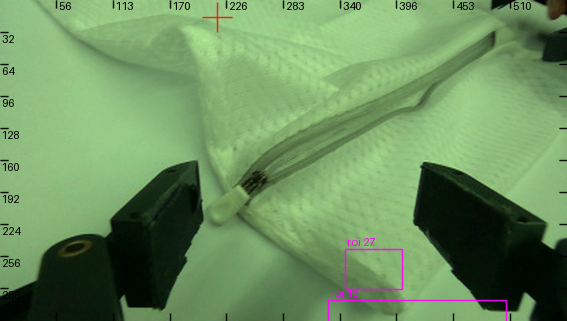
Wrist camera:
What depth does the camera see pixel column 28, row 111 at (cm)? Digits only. 15
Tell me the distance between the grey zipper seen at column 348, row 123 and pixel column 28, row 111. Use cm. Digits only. 17
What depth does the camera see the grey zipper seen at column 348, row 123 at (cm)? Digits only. 16
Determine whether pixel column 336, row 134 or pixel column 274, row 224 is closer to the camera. pixel column 274, row 224
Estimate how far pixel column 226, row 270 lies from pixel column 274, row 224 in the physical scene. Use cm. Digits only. 3
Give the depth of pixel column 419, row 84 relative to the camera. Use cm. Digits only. 19
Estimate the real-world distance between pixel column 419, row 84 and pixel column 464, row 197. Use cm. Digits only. 14
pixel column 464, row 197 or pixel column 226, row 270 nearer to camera pixel column 464, row 197
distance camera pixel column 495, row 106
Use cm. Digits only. 22
